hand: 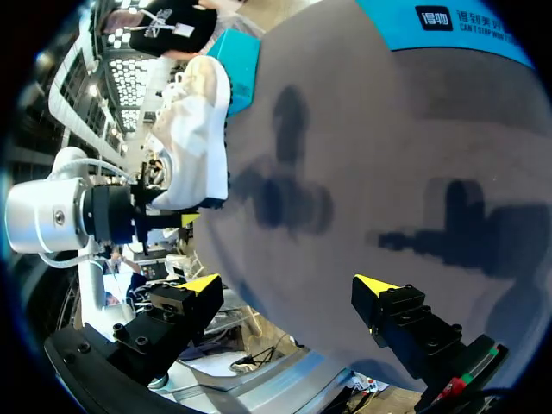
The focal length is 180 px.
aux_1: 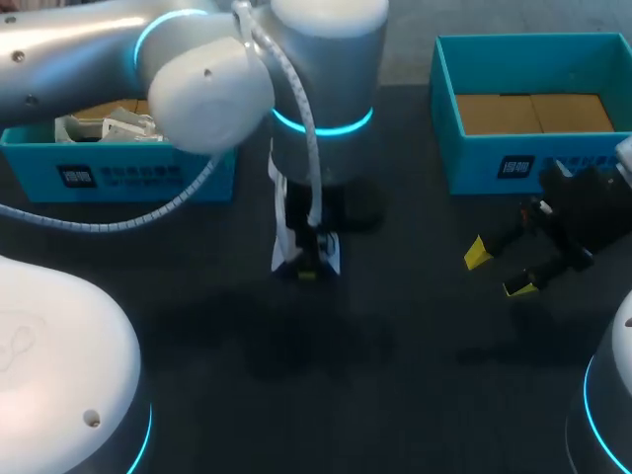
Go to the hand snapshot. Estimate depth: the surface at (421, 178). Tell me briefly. Roughly 199 millimeters.
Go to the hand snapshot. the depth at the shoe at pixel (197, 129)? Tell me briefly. About 212 millimeters.
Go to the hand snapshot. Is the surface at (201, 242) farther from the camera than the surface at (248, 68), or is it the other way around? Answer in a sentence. The surface at (201, 242), it's more distant.
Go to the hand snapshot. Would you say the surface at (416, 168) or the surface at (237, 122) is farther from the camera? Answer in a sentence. The surface at (237, 122) is the more distant one.
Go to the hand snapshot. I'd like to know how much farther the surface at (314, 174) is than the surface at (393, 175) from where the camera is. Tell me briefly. By about 104 millimeters.
